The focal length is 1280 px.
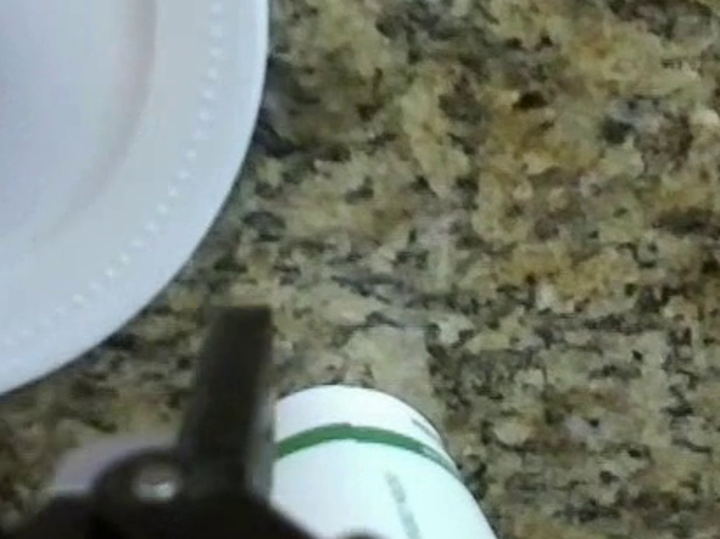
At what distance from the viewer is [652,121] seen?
0.308m

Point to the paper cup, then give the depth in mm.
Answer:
(393,494), 272 mm

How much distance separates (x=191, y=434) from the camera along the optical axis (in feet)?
0.418

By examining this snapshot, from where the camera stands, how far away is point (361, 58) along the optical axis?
291mm

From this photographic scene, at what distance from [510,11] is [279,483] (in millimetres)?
118

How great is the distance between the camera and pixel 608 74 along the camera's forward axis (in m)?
0.301

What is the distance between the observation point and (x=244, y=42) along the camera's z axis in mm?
273

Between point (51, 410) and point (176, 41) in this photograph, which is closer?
point (176, 41)

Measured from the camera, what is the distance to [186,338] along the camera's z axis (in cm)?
31.3

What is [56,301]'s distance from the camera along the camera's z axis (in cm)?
29.3

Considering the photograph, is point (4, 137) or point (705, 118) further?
point (705, 118)

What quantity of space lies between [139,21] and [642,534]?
0.649 feet

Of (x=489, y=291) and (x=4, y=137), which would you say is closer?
(x=4, y=137)

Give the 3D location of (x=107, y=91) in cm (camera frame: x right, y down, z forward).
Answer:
(-5.5, -3.9, 27.9)

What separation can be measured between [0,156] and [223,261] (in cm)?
5.7

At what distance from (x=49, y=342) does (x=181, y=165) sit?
5.2 cm

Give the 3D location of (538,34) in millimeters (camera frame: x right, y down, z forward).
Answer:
(41, -55, 294)

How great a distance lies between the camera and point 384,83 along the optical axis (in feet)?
0.965
